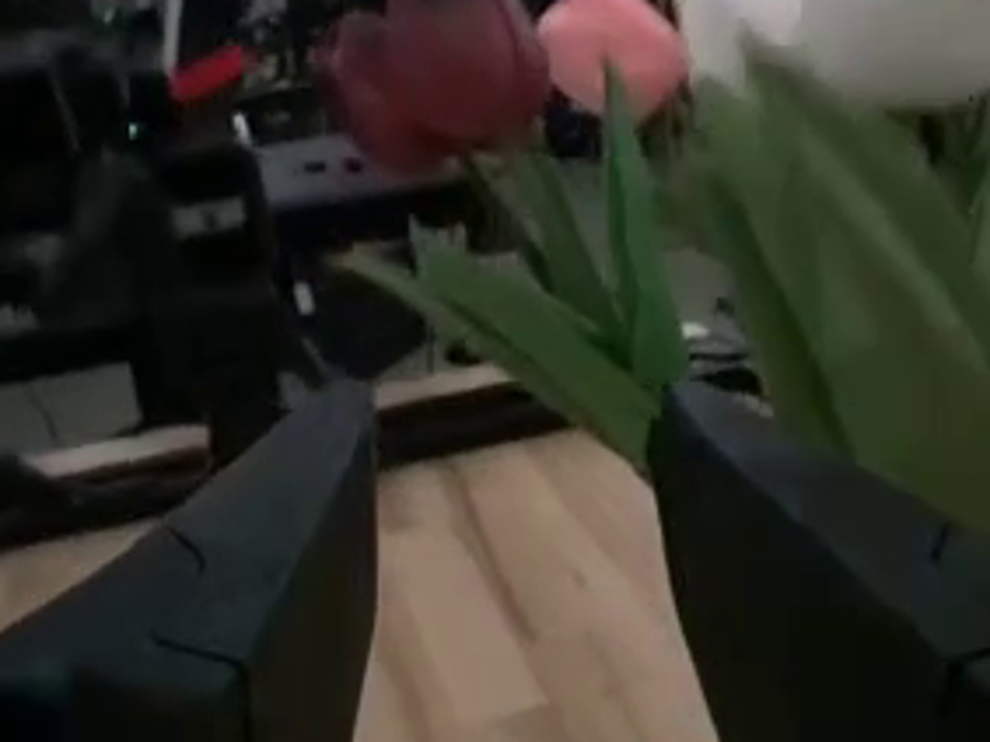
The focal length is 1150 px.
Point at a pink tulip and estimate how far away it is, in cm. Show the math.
Position in the image: (599, 22)
Edges: (558, 0), (662, 104)
Size in the image = √((662 - 558)² + (104 - 0)²) = 147 px
Actual size ≈ 4.4 cm
Depth = focal length × actual size / size in the image = 1150 × 4.4 / 147 = 34.4 cm
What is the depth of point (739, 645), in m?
0.09
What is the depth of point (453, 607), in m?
0.59
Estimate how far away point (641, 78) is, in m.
0.33
